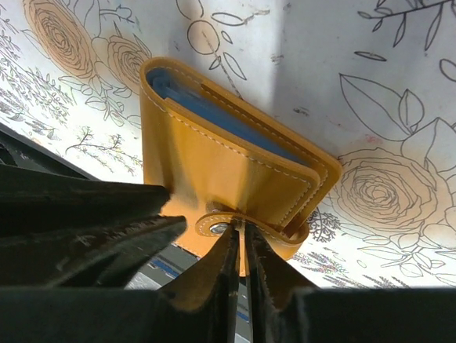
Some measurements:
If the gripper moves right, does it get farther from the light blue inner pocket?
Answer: yes
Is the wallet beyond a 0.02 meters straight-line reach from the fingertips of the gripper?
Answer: yes
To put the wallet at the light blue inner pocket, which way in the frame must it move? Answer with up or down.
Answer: up
